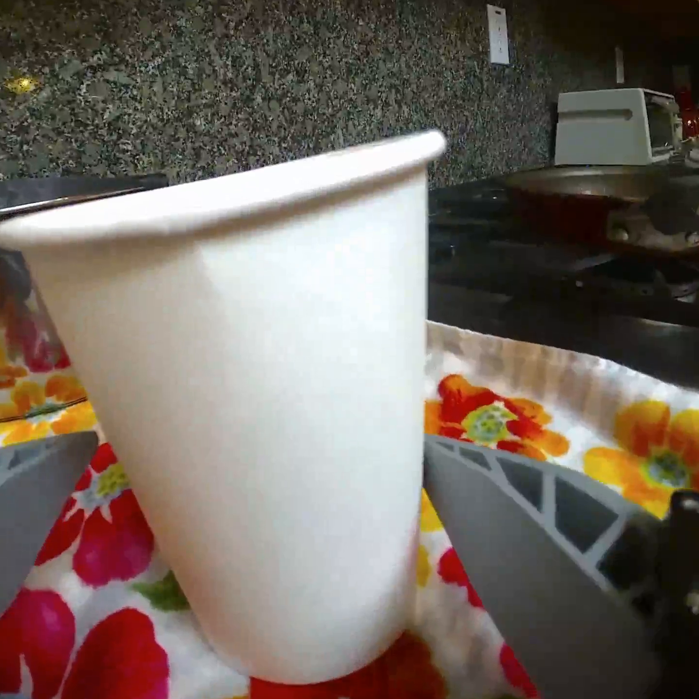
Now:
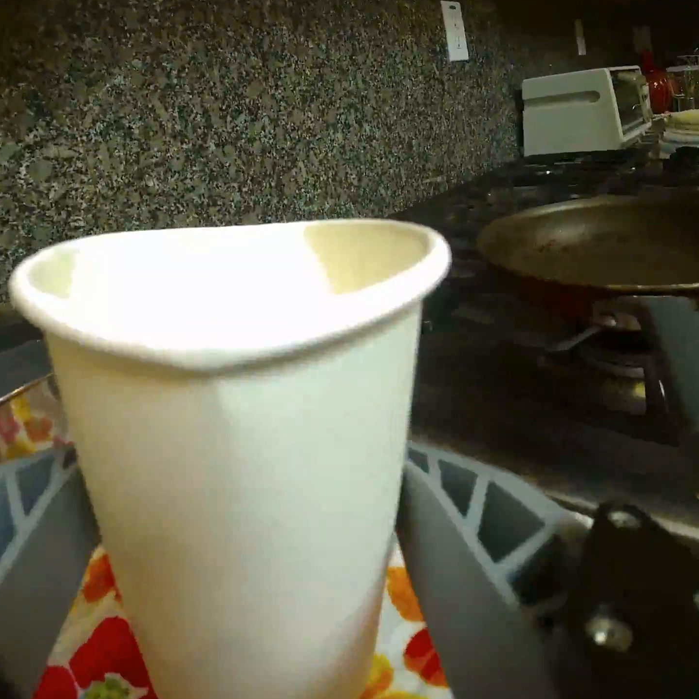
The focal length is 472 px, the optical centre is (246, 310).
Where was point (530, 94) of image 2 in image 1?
[565, 107]
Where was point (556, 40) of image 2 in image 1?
[596, 60]
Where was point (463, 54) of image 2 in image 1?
[504, 59]
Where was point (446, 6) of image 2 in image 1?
[492, 10]
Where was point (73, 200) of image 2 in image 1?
[125, 124]
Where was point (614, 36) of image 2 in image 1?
[654, 71]
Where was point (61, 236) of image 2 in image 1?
[109, 155]
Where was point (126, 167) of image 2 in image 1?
[177, 103]
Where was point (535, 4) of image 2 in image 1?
[578, 25]
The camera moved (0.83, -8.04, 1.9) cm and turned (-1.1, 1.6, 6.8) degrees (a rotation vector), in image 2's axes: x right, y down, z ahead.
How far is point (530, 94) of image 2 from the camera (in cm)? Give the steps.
Same point in image 1: (565, 107)
Lens distortion: too large to triangulate
Depth by eye: about 97.9 cm
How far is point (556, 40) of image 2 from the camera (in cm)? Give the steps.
Same point in image 1: (596, 60)
Lens distortion: too large to triangulate
Depth by eye: about 113.1 cm
